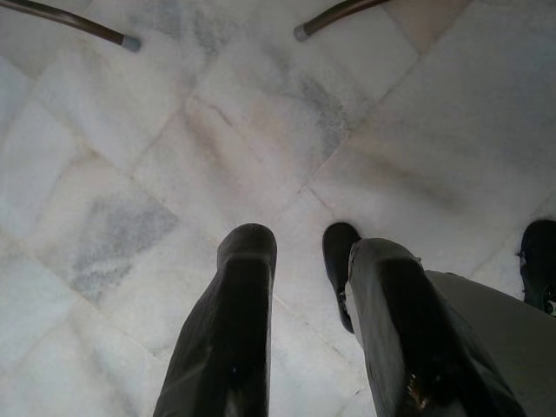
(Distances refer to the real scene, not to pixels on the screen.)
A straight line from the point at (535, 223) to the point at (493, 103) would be 9 in long.
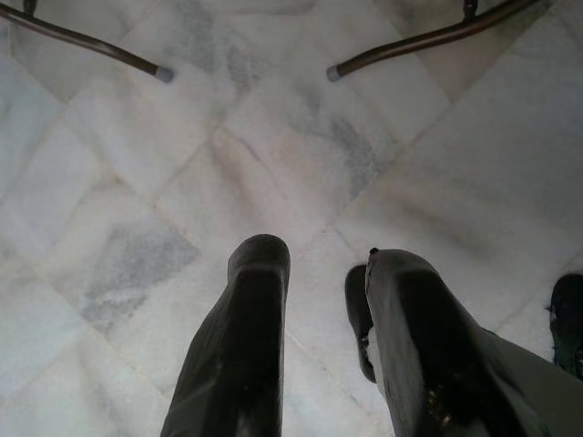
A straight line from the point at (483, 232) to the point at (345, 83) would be 14 in long.
